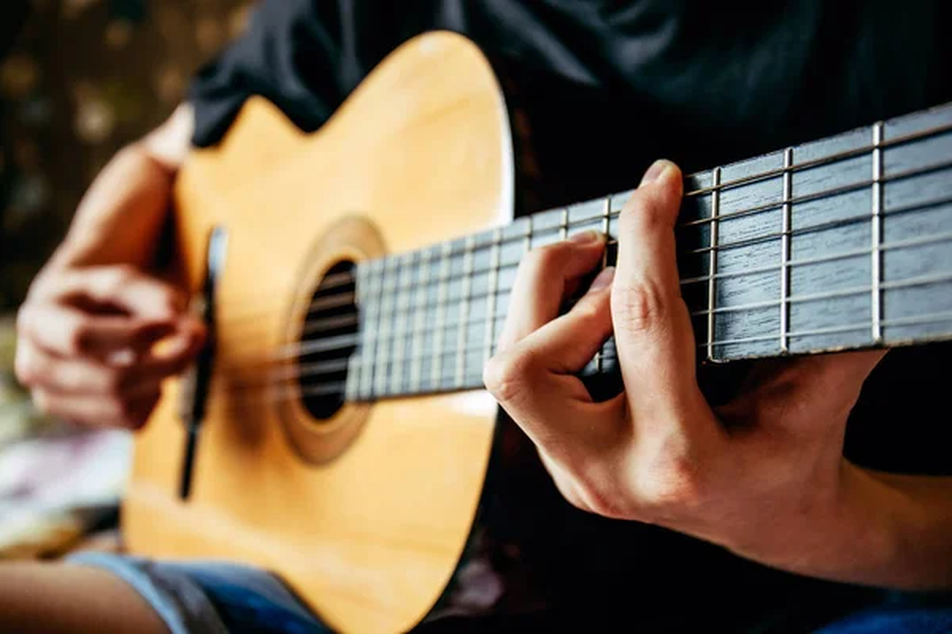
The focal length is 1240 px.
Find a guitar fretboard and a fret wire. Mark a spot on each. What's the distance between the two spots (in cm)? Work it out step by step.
Guitar fretboard: at (732, 248), depth ≈ 36.3 cm
Fret wire: at (876, 233), depth ≈ 33.2 cm
Difference in the image plane ≈ 3.2 cm
Depth difference = 36.3 − 33.2 = 3.1 cm
Distance = √(difference in the image plane² + depth difference²) = √(3.2² + 3.1²) = 4.5 cm
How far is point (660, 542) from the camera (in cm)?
50.7
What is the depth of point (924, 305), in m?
0.321
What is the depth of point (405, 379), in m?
0.489
